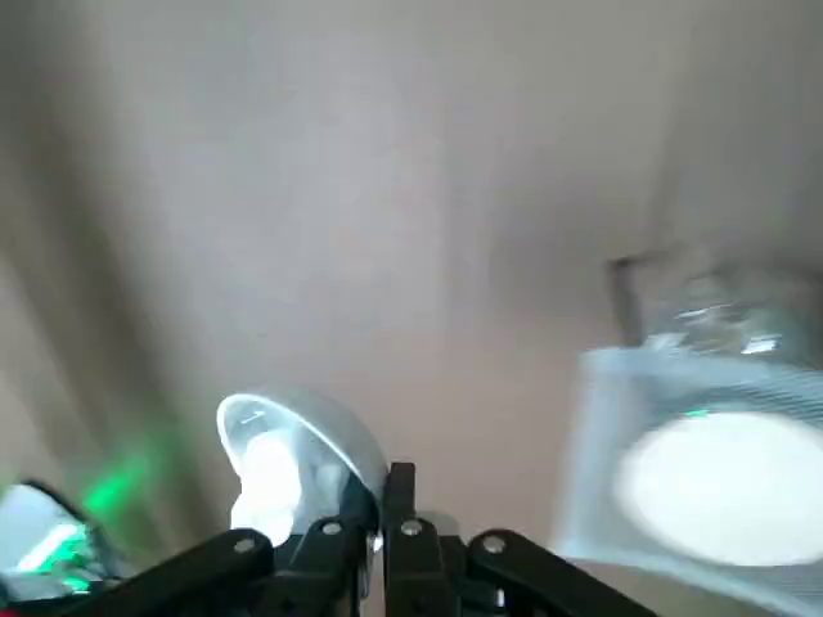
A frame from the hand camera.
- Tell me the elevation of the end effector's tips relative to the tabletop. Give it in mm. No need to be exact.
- 203 mm
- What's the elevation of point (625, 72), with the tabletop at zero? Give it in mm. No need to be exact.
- 0 mm
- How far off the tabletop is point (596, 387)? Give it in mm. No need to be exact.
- 130 mm
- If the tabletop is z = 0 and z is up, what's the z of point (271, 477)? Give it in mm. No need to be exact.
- 215 mm
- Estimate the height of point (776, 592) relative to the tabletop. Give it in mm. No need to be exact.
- 128 mm
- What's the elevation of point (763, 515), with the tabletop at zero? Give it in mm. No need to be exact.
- 135 mm
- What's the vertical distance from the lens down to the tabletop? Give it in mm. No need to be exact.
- 301 mm
